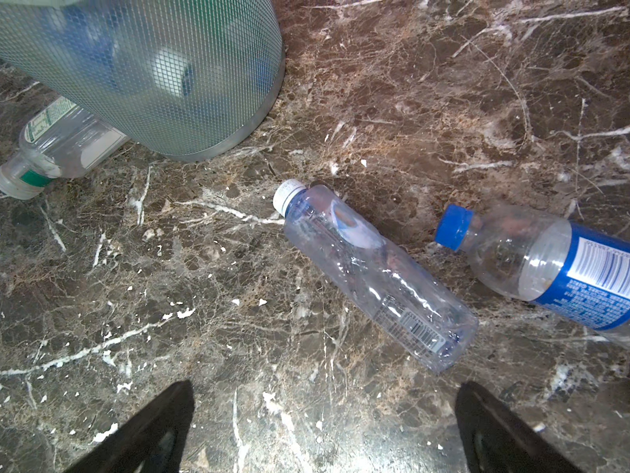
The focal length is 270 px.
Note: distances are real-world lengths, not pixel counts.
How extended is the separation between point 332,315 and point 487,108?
0.232 metres

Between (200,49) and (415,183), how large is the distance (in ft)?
0.679

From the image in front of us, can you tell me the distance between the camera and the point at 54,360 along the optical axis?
30.4cm

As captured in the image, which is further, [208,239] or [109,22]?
[208,239]

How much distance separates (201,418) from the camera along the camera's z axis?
246 millimetres

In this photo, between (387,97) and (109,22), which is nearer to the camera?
(109,22)

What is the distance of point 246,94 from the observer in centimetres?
26.9

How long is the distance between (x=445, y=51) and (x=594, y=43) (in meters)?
0.125

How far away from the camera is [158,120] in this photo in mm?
246

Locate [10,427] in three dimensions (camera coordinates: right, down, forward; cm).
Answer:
(-33.8, 19.9, 29.8)

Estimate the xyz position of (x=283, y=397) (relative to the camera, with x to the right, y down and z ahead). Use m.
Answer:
(-0.028, 0.134, 0.232)

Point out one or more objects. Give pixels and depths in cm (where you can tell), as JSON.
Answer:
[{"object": "bin", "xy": [143, 81], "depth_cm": 21.0}, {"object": "blue-capped bottle", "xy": [561, 270], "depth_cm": 15.4}, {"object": "clear bottle", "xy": [374, 274]}]

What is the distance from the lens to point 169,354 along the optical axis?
27.0cm

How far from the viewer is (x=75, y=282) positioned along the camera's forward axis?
1.061ft

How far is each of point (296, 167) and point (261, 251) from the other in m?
0.091

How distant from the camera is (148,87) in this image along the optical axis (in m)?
0.215

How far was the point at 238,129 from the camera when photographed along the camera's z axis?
0.292 metres
